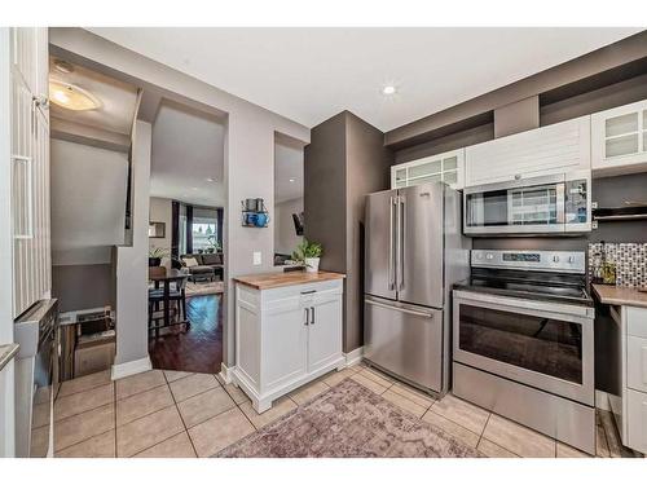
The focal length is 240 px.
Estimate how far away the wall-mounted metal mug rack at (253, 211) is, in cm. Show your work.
Edges: (255, 197), (255, 228)
Physical span ≈ 29.1 cm
Span in the image = 228 − 197 = 31 px
Distance = focal length × physical span ÷ span in the image = 240 × 29.1 ÷ 31 = 225.3 cm
